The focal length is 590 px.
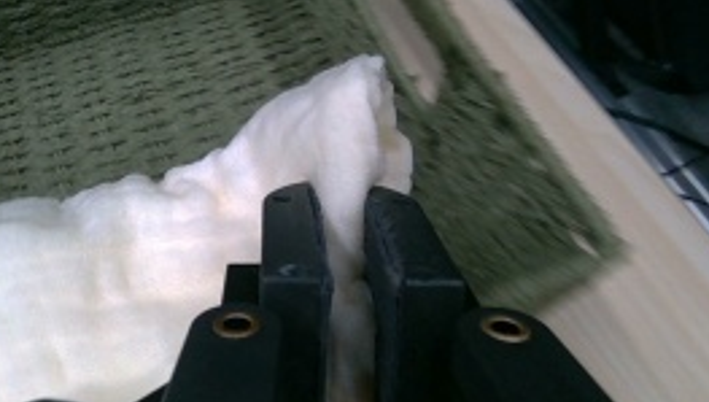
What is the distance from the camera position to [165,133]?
313 millimetres

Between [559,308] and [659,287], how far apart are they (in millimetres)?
53

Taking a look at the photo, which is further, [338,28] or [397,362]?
[338,28]

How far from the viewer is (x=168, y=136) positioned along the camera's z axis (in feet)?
1.025

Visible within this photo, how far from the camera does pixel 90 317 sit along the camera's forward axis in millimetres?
81

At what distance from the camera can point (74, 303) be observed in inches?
3.20

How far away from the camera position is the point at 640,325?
0.969 ft

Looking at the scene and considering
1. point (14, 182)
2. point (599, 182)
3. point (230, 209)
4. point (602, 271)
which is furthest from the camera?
point (599, 182)

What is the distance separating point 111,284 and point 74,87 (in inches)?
10.99

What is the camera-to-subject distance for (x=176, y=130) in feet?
1.033

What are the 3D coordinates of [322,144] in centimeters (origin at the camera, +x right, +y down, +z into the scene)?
(-0.6, -0.9, 9.5)

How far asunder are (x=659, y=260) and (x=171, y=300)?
11.38 inches

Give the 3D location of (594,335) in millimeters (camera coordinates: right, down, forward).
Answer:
(110, 62, 290)

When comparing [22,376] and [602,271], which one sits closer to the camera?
[22,376]

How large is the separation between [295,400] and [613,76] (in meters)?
1.360

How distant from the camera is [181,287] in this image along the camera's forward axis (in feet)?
0.286

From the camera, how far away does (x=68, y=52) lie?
33.2 cm

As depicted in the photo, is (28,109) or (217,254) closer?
(217,254)

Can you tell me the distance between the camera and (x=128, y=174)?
0.298m

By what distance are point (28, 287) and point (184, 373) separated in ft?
0.122

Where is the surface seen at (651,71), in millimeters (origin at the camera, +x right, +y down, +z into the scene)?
(580, -258, 1238)

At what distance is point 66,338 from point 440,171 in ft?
0.644

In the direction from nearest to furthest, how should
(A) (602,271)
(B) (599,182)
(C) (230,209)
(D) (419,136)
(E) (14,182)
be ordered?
(C) (230,209) < (A) (602,271) < (D) (419,136) < (E) (14,182) < (B) (599,182)
